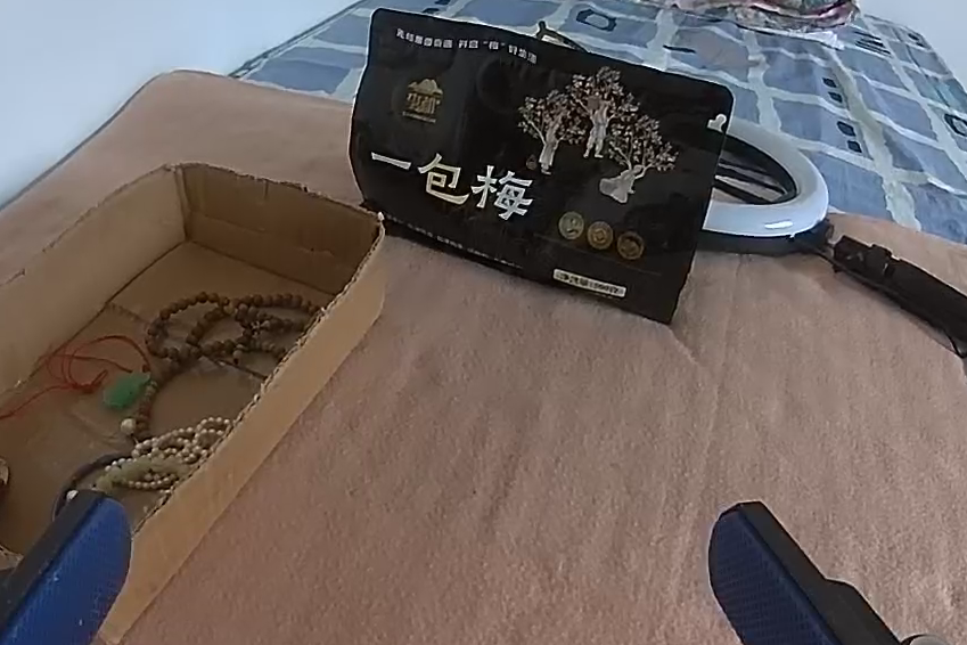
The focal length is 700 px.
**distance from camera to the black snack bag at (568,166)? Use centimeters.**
41.3

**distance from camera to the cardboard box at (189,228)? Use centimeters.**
46.3

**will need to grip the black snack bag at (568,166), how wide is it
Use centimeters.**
14.5

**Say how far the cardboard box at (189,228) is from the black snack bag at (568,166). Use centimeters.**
25.4

